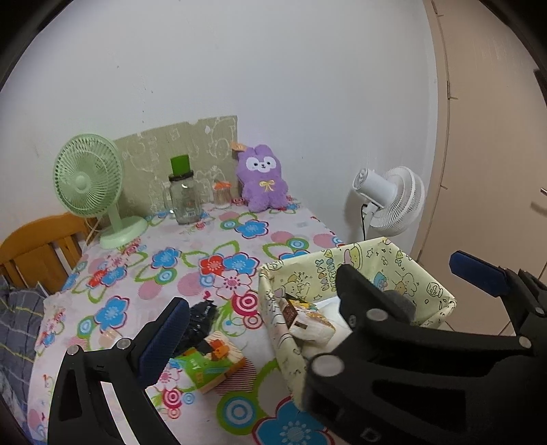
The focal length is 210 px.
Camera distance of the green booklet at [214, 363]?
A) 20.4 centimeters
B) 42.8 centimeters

A) 20.4 centimeters

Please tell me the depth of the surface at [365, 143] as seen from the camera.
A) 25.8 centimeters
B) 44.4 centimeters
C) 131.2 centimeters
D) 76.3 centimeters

D) 76.3 centimeters

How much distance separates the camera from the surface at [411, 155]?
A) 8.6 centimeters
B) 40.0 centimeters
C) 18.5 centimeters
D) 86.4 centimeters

D) 86.4 centimeters

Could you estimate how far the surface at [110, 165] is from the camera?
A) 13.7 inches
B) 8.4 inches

A) 13.7 inches

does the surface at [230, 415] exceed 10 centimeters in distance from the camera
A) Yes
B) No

A) Yes

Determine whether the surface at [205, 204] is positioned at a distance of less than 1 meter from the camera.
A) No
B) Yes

B) Yes

